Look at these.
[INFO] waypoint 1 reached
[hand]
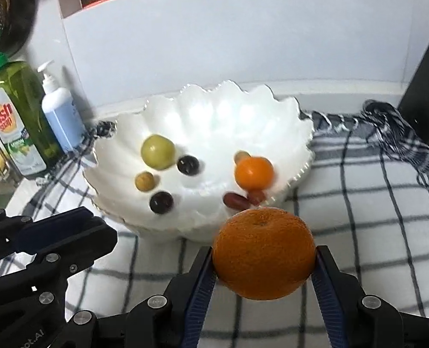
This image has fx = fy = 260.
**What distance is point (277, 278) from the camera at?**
Approx. 9.5 cm.

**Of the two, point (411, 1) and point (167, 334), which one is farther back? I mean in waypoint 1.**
Point (411, 1).

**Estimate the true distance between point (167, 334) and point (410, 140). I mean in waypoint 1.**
Approx. 41.1 cm.

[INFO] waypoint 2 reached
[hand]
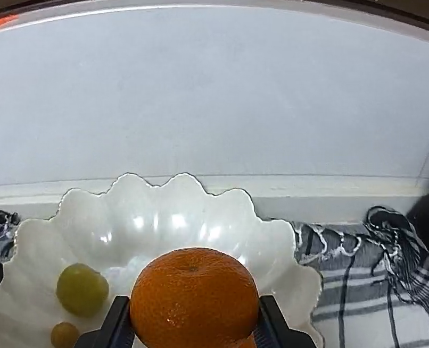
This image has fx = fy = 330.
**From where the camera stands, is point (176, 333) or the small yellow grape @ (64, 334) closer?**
Point (176, 333).

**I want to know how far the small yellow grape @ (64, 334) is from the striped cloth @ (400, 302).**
Approx. 34.2 cm.

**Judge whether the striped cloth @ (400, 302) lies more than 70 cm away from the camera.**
No.

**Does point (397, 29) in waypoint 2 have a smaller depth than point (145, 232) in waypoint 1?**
No.

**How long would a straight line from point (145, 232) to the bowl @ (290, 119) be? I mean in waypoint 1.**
Approx. 22.7 cm.

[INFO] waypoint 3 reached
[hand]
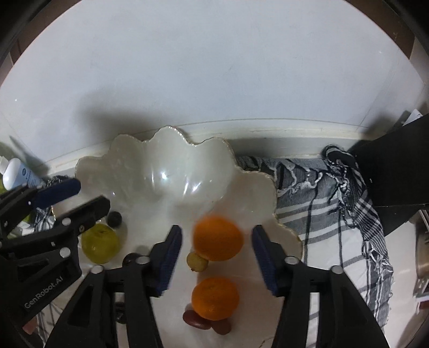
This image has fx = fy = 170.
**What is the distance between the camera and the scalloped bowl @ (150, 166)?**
Approx. 18.5 cm.

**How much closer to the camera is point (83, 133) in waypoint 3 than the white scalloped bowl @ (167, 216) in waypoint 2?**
17.9 cm.

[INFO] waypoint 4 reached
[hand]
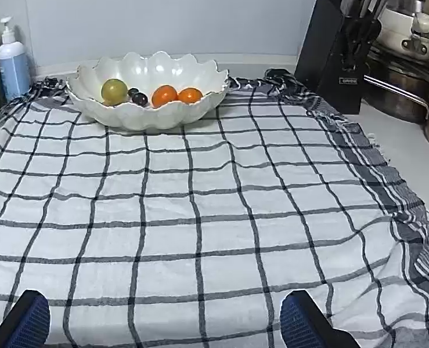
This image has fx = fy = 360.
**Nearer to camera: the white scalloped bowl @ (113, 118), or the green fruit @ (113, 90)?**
The white scalloped bowl.

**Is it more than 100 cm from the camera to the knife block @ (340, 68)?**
No.

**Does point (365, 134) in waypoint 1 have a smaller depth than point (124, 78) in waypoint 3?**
No.

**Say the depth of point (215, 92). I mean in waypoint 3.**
Approx. 15.5 cm.

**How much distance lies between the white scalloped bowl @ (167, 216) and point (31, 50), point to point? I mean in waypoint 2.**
Approx. 22.1 cm.

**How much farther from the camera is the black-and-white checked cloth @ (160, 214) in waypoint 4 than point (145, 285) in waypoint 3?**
33.7 cm.

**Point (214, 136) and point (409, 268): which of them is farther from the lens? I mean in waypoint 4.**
Point (214, 136).

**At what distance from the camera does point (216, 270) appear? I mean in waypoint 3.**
Approx. 15.6 cm.

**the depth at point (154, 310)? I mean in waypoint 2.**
Approx. 9.9 cm.

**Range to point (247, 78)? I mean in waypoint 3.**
Approx. 14.1 cm.

